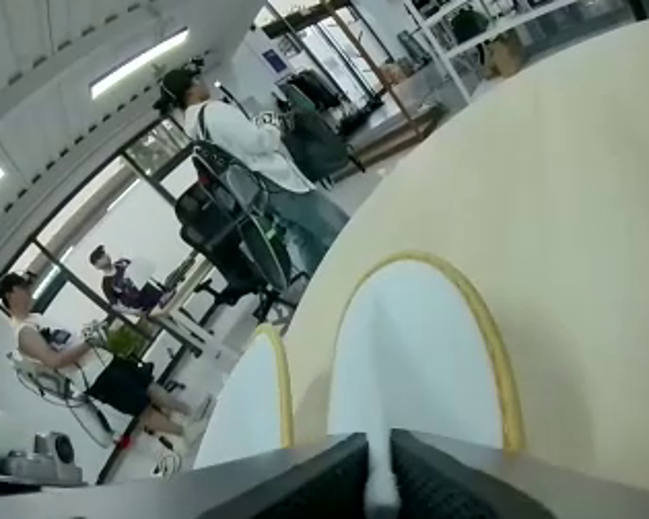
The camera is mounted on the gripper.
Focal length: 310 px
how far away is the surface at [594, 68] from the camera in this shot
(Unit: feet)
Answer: 1
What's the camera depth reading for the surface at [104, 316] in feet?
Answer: 13
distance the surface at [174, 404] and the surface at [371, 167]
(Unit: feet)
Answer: 12
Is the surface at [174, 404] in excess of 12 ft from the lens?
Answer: no
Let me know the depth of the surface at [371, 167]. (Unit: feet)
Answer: 13
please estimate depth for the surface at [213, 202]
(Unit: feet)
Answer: 7
